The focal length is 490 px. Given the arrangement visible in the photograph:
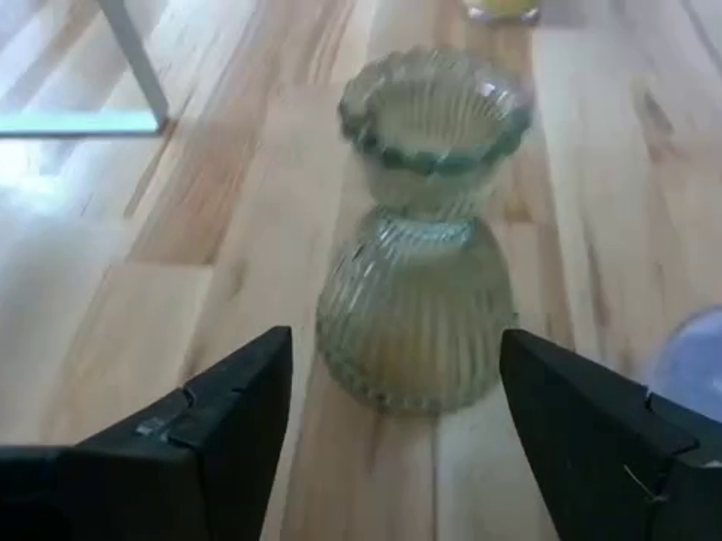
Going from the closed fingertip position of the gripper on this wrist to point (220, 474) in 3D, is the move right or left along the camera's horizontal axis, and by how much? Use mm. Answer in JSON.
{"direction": "left", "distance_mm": 28}

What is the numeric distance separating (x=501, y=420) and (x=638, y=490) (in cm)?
9.0

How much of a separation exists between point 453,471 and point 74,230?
179 mm

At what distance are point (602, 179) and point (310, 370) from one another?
146 mm

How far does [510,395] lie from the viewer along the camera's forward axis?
0.100 m

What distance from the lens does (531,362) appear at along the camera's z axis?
0.295 ft

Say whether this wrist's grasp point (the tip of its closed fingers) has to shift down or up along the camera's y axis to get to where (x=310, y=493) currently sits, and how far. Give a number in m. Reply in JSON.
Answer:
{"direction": "down", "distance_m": 0.045}

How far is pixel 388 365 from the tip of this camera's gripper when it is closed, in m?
0.037

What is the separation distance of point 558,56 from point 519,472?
0.710 ft

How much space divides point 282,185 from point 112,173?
8.2 centimetres

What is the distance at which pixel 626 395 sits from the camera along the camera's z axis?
0.072m

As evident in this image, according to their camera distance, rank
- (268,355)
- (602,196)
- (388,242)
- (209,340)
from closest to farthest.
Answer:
(268,355) → (388,242) → (209,340) → (602,196)

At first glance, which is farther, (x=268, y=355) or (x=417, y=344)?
(x=417, y=344)

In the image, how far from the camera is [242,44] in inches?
11.05

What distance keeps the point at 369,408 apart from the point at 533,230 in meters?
0.096

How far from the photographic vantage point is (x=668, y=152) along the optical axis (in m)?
0.214

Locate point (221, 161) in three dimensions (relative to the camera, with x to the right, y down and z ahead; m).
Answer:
(-0.064, -0.050, 0.224)

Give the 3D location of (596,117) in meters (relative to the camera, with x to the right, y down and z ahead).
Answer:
(0.111, -0.072, 0.229)

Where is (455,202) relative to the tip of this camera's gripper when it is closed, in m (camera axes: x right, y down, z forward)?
(0.011, -0.035, -0.005)

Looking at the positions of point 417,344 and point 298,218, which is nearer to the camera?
point 417,344

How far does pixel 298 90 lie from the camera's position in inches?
9.94

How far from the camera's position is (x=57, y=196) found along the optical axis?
0.712ft

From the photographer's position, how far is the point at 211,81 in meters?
0.261

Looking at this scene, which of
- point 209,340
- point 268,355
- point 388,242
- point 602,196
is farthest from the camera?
point 602,196

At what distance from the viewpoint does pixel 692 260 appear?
18.1 cm

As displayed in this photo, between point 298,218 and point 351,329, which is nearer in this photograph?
point 351,329

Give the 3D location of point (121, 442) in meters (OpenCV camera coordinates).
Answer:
(-0.030, 0.021, 0.060)
